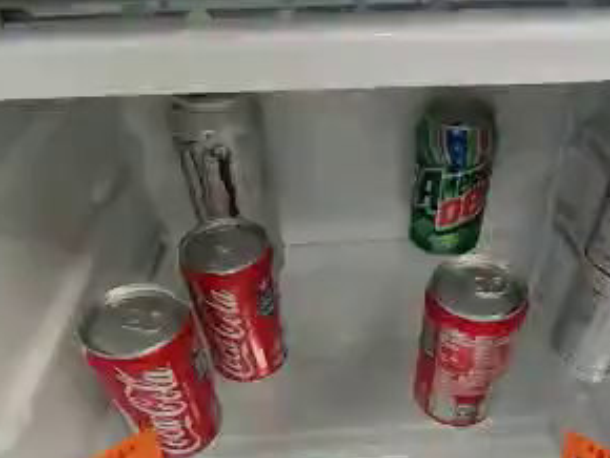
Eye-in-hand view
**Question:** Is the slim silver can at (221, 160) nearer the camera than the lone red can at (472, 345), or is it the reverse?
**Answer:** the lone red can

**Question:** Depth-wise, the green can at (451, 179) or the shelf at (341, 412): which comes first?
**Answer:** the green can

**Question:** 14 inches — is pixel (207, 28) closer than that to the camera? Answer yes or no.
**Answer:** yes

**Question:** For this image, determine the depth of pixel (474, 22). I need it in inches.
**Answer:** 5.8 inches

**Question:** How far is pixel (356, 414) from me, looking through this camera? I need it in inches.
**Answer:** 20.8 inches

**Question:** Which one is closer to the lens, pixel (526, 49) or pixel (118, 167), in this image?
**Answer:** pixel (526, 49)

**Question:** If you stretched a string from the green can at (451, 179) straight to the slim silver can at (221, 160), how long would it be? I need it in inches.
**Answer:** 6.9 inches

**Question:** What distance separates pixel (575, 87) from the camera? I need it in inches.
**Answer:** 16.6 inches

